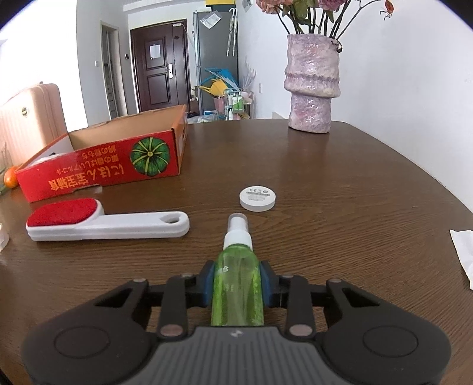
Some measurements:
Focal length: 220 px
What's the distance from my viewpoint to the green spray bottle in mm? Tell me briefly.
Answer: Looks like 110 mm.
What's the distance from my viewpoint to the red cardboard box in mm? Tell me briefly.
Answer: Looks like 276 mm.
What's the distance from my viewpoint to the white round disc in mm? Tell me briefly.
Answer: Looks like 242 mm.
What's the distance from my viewpoint to the red-and-white lint brush in mm? Tell me briefly.
Answer: Looks like 195 mm.
What's the distance from my viewpoint to the purple vase in mm? Tell me briefly.
Answer: Looks like 399 mm.
how far the red cardboard box at pixel x=106, y=166 from the white round disc at pixel x=258, y=198
Report lengths in mm. Tell me briefly.
Answer: Roughly 223 mm.
How wide is the white round disc where the fingers would close on it in mm? Answer in a sentence.
Answer: I'd estimate 40 mm.
